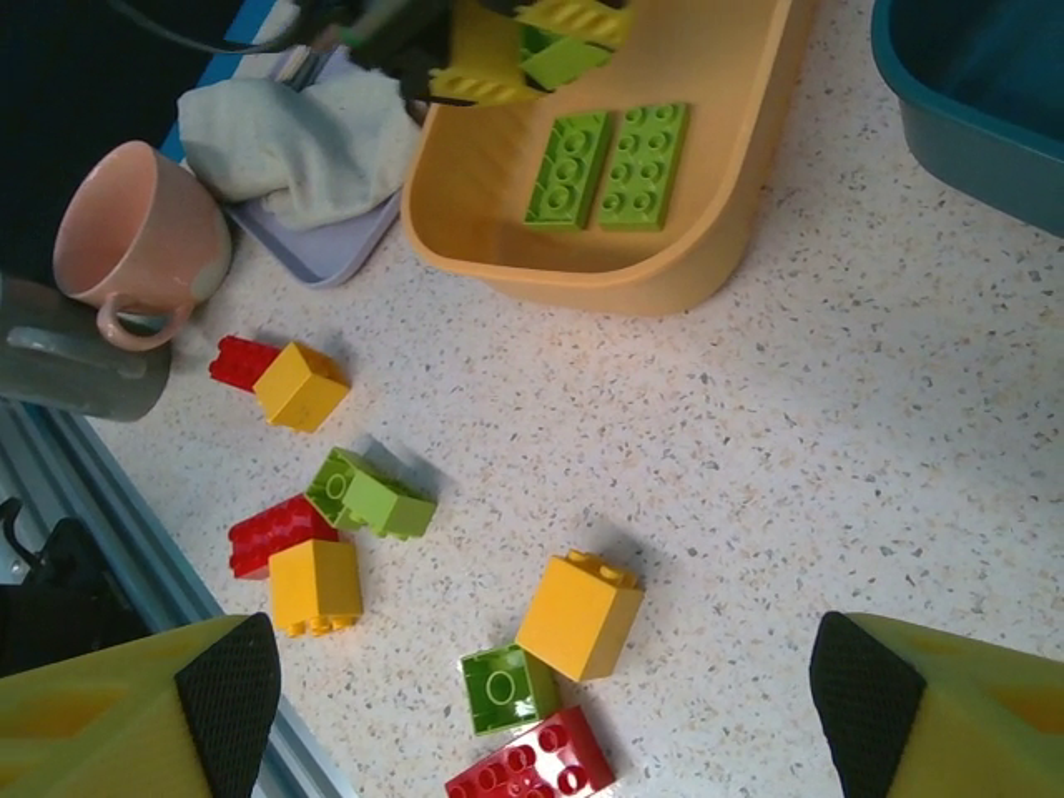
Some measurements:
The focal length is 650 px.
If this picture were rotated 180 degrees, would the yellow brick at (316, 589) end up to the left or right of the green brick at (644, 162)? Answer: right
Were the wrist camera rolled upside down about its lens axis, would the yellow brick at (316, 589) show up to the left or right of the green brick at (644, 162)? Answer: right
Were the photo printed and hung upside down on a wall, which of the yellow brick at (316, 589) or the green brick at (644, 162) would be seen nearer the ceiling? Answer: the yellow brick
